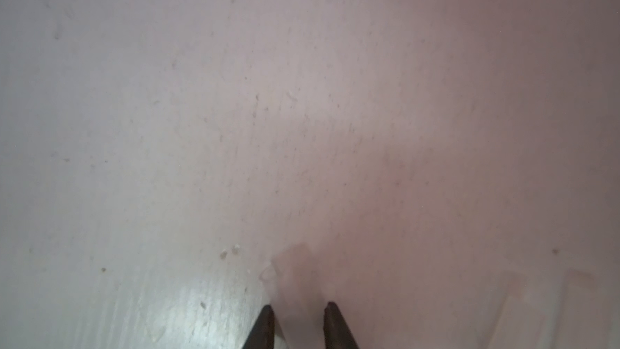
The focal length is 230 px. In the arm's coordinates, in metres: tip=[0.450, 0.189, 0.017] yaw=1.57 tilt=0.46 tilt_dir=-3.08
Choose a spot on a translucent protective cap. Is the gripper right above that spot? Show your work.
Translucent protective cap: pixel (296, 282)
Spot straight below the gripper: (302, 311)
Gap right in the picture ≈ -0.003 m
Gap up in the picture ≈ 0.011 m
Picture right, in the arm's axes = (cos(yaw), sin(yaw)) = (cos(1.57), sin(1.57)) = (0.001, 1.000)
Picture up, in the arm's axes = (-sin(yaw), cos(yaw)) = (-1.000, 0.001)
Move = gap right * picture right + gap up * picture up = -0.003 * (0.001, 1.000) + 0.011 * (-1.000, 0.001) = (-0.011, -0.003) m
Target = tip + move = (0.450, 0.189) + (-0.011, -0.003) = (0.439, 0.186) m
Distance to move = sqrt((-0.011)^2 + (-0.003)^2) = 0.011 m
Lined up (within 0.02 m)? 0.011 < 0.02, so yes
